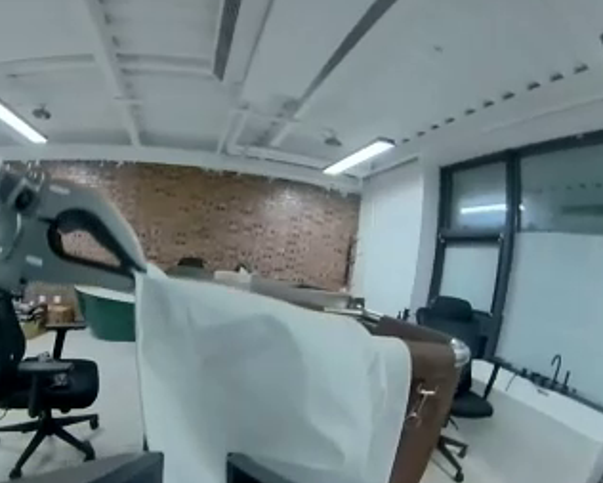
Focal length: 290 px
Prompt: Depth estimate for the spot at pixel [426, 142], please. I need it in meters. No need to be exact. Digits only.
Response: 3.63

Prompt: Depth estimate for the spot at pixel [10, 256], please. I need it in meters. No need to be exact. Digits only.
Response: 0.15

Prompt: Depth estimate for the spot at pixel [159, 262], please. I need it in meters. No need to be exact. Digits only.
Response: 3.65

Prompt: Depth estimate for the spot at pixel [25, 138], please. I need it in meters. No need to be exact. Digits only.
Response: 2.90

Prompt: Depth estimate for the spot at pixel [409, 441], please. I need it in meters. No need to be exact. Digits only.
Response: 0.32

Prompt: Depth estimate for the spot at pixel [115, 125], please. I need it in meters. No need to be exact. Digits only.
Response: 3.26

